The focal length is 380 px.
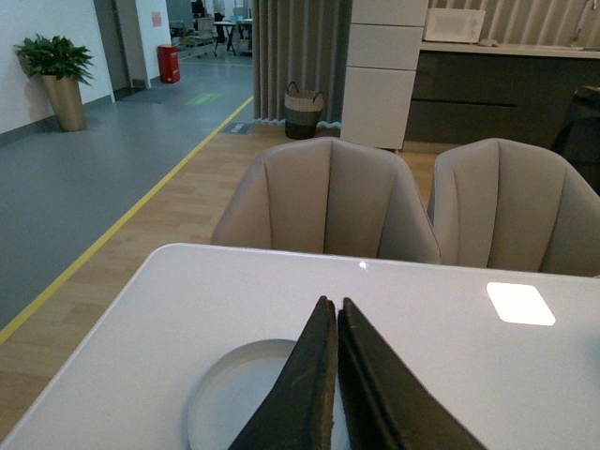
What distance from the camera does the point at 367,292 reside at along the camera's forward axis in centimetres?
66.6

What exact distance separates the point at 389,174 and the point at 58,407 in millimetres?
692

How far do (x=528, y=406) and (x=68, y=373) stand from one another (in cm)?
60.2

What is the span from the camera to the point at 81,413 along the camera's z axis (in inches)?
17.68

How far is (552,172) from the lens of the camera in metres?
0.878

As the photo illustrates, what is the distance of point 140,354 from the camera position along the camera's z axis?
1.731 feet

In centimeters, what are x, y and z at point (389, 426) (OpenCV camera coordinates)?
(1.5, 3.2, 6.0)

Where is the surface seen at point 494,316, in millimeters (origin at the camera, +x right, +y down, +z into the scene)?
(322, 142, 615)

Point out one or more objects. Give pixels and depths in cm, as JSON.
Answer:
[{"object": "plate", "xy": [226, 393], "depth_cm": 46.4}]

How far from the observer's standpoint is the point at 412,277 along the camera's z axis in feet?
2.309

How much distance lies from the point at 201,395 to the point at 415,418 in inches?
18.09

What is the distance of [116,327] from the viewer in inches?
22.61

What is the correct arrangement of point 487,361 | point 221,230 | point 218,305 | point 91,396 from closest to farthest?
point 91,396
point 487,361
point 218,305
point 221,230

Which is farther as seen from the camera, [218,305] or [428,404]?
[218,305]

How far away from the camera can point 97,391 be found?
47.5 centimetres

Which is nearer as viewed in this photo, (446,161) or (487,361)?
(487,361)

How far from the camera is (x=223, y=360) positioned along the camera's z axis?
49.4 cm

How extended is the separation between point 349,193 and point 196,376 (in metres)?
0.503
